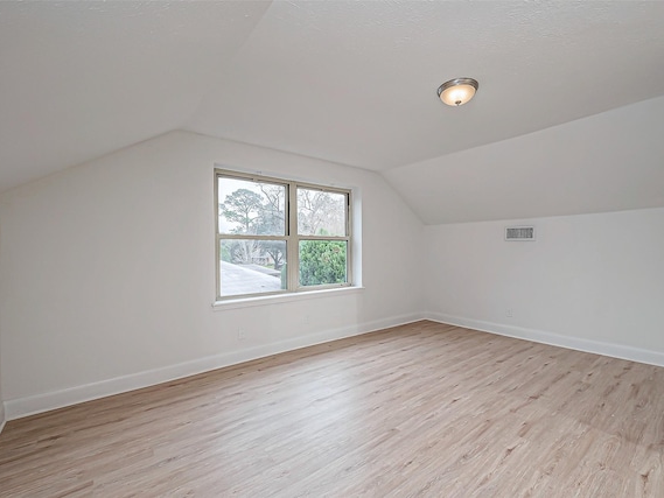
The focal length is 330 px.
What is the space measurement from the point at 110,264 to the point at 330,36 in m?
2.48

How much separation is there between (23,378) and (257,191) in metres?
2.50

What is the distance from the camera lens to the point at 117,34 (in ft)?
3.94

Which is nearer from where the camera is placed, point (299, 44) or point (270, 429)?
point (299, 44)

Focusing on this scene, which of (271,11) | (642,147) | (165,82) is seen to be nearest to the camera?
(271,11)

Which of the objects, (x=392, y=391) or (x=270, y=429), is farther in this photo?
(x=392, y=391)

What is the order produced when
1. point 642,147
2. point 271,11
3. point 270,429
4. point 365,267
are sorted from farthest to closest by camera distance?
point 365,267 → point 642,147 → point 270,429 → point 271,11

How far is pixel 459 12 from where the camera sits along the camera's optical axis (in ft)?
4.95

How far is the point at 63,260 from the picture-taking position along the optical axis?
264 centimetres

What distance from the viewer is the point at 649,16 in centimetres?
150

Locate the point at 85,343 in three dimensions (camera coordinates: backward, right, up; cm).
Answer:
(-271, -197, -76)

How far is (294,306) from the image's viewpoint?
12.8 ft

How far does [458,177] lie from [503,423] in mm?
2867

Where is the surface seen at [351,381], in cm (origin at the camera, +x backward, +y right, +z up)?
(-295, 19, -121)

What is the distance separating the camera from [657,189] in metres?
3.02

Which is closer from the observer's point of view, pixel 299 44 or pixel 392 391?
pixel 299 44

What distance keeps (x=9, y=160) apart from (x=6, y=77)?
3.36 ft

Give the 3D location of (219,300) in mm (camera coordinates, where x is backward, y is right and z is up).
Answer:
(-3489, -1170, -540)

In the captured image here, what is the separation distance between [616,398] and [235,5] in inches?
145

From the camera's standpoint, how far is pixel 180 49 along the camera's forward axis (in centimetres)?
154

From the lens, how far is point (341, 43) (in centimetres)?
177

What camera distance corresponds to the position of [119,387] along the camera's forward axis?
2843 millimetres

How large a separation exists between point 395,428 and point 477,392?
3.12 feet
